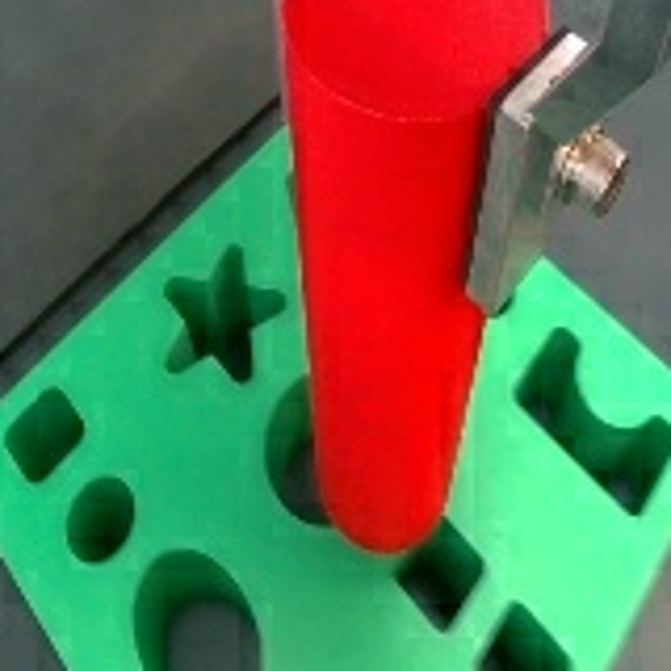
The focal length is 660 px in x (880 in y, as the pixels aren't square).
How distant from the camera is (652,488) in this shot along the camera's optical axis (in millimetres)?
272

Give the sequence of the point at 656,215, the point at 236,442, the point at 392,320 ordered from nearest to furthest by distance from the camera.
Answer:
the point at 392,320 → the point at 236,442 → the point at 656,215

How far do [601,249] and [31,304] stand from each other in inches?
12.28

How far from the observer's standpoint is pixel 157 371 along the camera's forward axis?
28.2cm

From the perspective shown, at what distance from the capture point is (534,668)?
25.8 centimetres

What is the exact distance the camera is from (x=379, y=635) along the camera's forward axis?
23.7 cm

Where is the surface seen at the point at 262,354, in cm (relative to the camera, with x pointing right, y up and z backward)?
(-3.1, -0.6, -28.4)

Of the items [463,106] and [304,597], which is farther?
[304,597]

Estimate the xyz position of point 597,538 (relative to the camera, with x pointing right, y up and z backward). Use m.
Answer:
(0.100, -0.058, -0.249)

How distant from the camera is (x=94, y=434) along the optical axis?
0.27 metres

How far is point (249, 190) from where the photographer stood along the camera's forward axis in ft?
1.05

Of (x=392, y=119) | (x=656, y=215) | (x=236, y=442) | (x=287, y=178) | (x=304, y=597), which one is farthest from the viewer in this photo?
(x=656, y=215)

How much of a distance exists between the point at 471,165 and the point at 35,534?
21.2cm

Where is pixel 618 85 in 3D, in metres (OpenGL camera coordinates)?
(0.044, 0.029, -0.098)

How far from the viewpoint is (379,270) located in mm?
132

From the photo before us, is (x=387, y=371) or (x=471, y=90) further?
(x=387, y=371)

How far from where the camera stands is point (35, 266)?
0.35 meters

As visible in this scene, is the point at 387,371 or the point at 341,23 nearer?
the point at 341,23

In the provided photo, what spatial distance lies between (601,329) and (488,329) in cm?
5.0

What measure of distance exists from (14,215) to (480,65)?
30.1 cm

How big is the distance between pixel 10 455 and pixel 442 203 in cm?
22.0

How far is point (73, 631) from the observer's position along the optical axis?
24.1 cm

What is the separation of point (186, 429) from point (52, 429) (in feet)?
0.22
